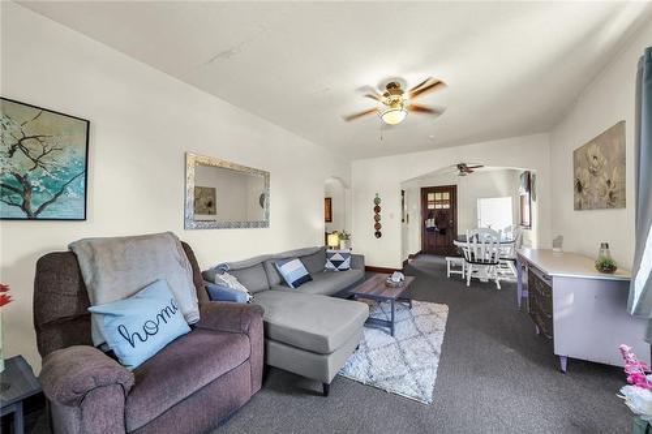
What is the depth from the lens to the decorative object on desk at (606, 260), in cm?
193.2
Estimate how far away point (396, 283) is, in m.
3.037
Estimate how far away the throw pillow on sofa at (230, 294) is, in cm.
216.4
